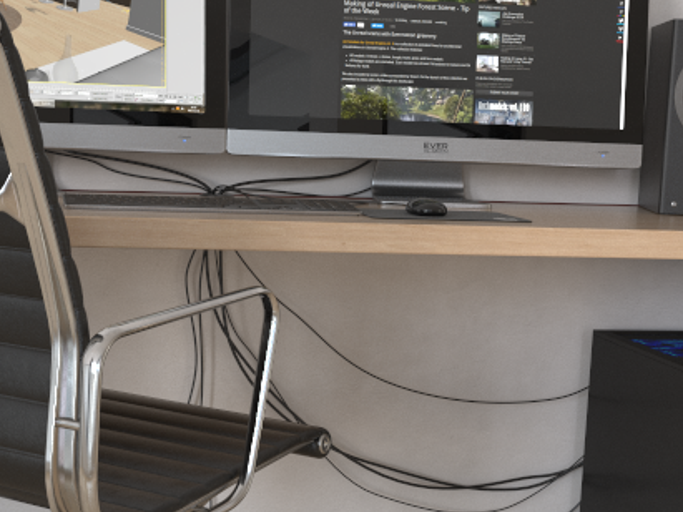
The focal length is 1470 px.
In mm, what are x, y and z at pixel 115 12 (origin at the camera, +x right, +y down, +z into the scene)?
(-366, -392, 2425)

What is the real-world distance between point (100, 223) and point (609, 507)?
1120 mm

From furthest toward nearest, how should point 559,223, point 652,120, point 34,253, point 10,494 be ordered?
1. point 652,120
2. point 559,223
3. point 10,494
4. point 34,253

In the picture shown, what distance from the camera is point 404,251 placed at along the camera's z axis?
2.10m

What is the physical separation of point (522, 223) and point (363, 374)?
63 centimetres

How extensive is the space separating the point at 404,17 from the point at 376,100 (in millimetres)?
147

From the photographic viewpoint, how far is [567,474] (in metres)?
2.83

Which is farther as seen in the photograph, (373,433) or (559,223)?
(373,433)

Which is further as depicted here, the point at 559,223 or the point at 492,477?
the point at 492,477

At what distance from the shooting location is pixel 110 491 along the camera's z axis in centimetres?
177

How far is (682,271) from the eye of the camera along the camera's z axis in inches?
112

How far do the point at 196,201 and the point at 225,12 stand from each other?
0.41 meters

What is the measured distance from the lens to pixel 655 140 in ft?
8.63

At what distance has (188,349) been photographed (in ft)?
8.68

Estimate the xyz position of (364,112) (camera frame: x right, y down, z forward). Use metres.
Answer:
(0.04, -0.24, 2.51)

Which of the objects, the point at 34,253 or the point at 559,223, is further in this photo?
the point at 559,223

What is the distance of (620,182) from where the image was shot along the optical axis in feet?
9.14

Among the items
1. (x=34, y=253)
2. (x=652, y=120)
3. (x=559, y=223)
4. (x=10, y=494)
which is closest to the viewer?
(x=34, y=253)

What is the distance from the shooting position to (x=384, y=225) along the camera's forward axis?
2085mm

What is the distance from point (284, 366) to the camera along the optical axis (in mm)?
2687

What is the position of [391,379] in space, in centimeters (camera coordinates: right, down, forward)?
(9, 23, 273)

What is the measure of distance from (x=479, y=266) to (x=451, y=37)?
448 millimetres

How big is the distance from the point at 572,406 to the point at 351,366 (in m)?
0.44
